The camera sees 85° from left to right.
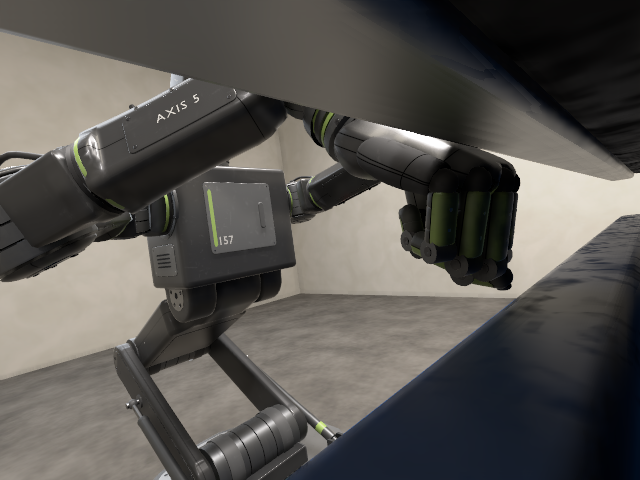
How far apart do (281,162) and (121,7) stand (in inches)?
201.50

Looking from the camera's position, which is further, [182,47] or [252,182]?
[252,182]

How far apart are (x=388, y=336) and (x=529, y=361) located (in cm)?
252.7

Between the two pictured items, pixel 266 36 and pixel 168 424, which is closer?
pixel 266 36

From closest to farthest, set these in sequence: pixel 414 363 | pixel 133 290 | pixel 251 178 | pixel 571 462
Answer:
pixel 571 462 → pixel 251 178 → pixel 414 363 → pixel 133 290

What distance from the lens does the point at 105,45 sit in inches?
2.58

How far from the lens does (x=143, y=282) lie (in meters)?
3.55

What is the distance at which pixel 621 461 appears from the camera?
74mm

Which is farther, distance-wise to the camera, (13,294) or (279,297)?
(279,297)

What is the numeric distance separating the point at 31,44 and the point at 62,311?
7.719 ft

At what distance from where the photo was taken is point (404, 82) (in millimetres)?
101

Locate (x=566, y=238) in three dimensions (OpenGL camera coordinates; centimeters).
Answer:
(197.5, 1.2, -280.9)

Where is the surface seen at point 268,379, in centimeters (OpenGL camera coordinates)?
(-14.3, -38.7, -97.3)

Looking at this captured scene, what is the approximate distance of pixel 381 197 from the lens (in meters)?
3.96

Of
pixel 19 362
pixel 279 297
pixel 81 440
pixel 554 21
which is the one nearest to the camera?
pixel 554 21

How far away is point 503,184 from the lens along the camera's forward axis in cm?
19.1

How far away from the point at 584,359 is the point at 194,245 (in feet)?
2.10

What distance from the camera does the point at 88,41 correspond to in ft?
0.21

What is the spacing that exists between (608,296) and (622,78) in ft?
0.34

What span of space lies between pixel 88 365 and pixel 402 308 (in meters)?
2.71

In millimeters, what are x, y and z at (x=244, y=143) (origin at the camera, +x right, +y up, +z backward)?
(-63, 81, -294)

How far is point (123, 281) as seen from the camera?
342.4cm

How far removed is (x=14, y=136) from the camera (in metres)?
2.93
